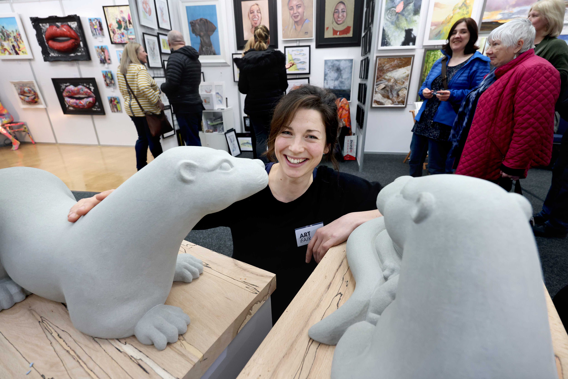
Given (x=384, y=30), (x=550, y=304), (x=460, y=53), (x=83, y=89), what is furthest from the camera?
(x=83, y=89)

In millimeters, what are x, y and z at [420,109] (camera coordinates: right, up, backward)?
(1270, 743, -2514)

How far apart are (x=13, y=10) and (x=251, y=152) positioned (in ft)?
14.5

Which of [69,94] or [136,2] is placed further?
[69,94]

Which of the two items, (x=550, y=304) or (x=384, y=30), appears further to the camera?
(x=384, y=30)

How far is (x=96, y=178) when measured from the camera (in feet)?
11.9

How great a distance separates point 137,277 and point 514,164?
2030 mm

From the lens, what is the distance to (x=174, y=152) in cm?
63

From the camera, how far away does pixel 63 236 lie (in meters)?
0.69

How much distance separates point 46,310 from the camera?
0.79 m

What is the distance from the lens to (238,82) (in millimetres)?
3379

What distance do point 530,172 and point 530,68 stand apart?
3.07m

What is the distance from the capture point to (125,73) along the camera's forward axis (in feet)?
9.07

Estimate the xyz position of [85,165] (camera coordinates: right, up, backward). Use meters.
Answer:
(-3.00, 0.36, -4.11)

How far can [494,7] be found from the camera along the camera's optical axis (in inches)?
139

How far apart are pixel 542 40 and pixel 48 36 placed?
6.44 m

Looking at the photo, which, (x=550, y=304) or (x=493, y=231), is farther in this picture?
(x=550, y=304)

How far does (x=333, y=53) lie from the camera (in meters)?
4.11

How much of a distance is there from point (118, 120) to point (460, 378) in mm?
5880

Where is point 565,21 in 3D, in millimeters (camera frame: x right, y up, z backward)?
(3564, 2122, -3436)

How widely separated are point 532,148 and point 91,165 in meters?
5.07

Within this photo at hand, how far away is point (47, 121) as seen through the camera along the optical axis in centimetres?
514

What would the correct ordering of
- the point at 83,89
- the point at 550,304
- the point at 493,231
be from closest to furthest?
the point at 493,231 < the point at 550,304 < the point at 83,89
